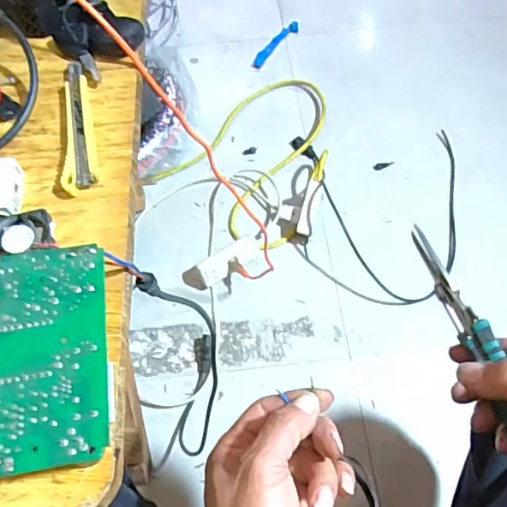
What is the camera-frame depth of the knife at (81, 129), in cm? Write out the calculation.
Opposite edges: (77, 62), (76, 195)
True size parallel to the image plane ≈ 10.1 cm
Apparent size = √((77 − 76)² + (195 − 62)²) = 133 px
Focal length ≈ 510 px
Distance = focal length × true size ÷ apparent size = 510 × 10.1 ÷ 133 = 38.7 cm
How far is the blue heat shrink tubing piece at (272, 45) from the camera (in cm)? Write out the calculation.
Opposite edges: (252, 67), (298, 22)
True size parallel to the image plane ≈ 15.4 cm
Apparent size = √((298 − 252)² + (67 − 22)²) = 64 px
Distance = focal length × true size ÷ apparent size = 510 × 15.4 ÷ 64 = 122.7 cm
